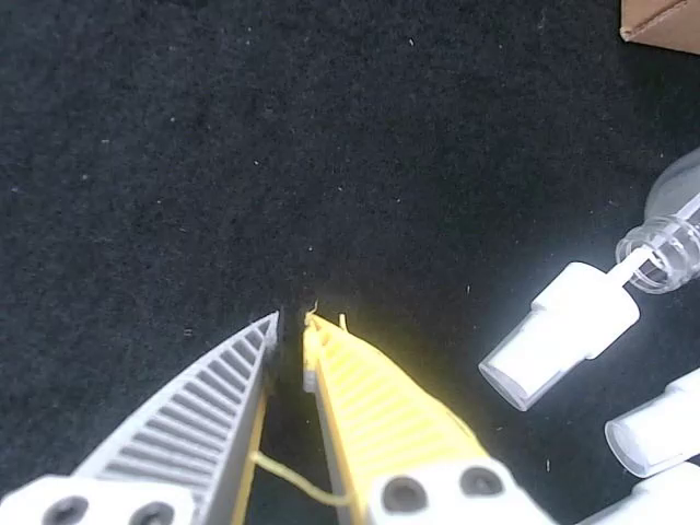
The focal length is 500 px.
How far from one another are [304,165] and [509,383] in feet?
0.265

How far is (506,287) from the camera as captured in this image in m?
0.145

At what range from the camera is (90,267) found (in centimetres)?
12.5

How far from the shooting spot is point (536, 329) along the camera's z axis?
0.137 metres

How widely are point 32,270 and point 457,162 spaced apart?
4.57 inches

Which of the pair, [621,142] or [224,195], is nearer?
[224,195]

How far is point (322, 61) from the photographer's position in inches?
5.47

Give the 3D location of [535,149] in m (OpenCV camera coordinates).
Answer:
(0.059, -0.033, 0.149)

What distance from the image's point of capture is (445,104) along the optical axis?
0.476ft

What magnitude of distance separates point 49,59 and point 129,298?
64 mm

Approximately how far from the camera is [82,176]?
0.414ft

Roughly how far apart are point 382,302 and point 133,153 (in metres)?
0.076

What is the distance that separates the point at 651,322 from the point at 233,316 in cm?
12.6

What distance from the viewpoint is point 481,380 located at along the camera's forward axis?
143 mm

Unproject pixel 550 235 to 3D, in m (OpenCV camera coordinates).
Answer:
(0.063, -0.007, 0.149)

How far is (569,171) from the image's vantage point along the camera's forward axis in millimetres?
151

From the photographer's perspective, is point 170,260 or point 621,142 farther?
point 621,142

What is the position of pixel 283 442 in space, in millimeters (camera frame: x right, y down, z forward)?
(-14, 47, 127)

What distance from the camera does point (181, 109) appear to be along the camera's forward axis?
13.2cm

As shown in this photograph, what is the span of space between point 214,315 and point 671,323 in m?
0.138

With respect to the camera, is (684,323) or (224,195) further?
(684,323)
